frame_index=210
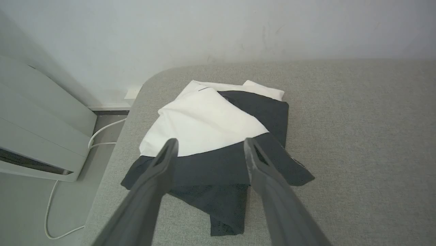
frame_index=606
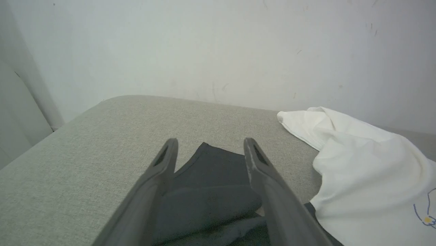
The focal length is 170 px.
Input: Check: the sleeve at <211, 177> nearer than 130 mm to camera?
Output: No
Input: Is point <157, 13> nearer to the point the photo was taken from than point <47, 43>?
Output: Yes
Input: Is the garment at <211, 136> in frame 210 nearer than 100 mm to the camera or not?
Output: No
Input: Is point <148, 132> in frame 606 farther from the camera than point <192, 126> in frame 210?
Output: Yes
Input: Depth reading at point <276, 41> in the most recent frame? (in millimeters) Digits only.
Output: 472
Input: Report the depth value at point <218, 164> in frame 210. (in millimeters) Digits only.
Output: 193
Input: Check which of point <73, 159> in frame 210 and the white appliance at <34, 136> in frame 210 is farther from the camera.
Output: point <73, 159> in frame 210
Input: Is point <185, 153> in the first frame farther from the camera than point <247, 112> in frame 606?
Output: No
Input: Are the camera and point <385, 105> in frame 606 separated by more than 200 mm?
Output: Yes
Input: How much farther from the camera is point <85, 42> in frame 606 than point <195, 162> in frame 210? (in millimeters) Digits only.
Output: 355
